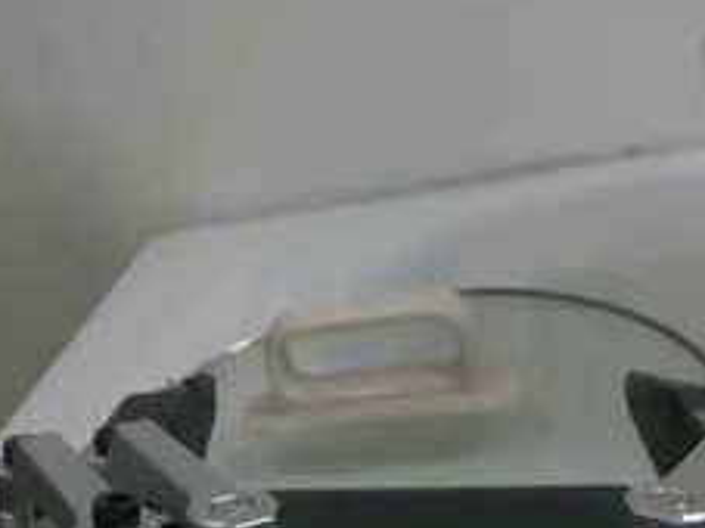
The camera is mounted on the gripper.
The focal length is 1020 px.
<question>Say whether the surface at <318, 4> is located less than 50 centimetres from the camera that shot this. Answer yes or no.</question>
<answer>No.</answer>
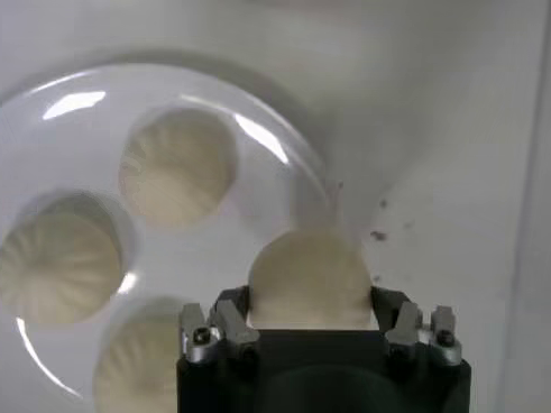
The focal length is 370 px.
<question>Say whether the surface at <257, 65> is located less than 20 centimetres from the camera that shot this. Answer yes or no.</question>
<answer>No.</answer>
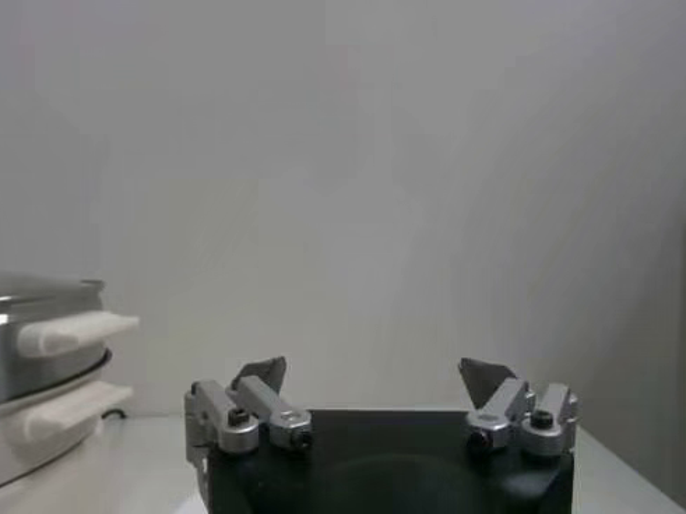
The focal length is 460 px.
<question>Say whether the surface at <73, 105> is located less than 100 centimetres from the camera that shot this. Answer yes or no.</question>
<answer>Yes.</answer>
